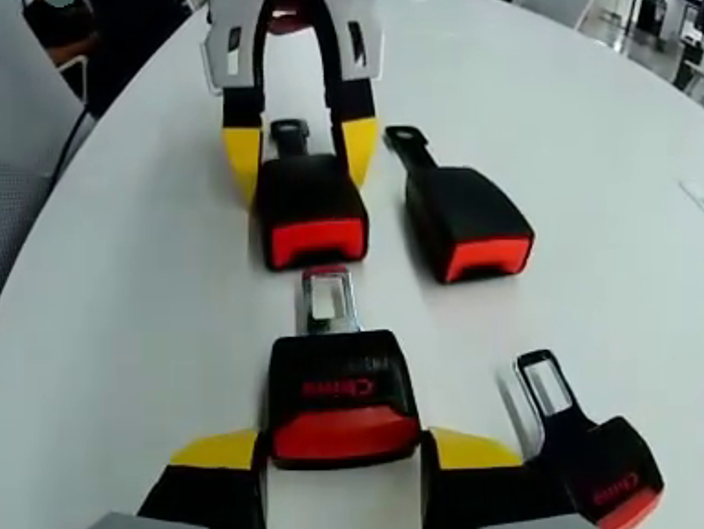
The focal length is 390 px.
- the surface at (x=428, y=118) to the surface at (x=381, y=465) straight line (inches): 11.3
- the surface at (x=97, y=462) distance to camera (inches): 4.4
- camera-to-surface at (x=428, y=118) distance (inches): 12.6
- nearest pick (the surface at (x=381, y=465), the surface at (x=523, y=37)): surface at (x=381, y=465)
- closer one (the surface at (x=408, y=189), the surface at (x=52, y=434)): surface at (x=52, y=434)
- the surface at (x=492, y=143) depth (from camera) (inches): 11.7
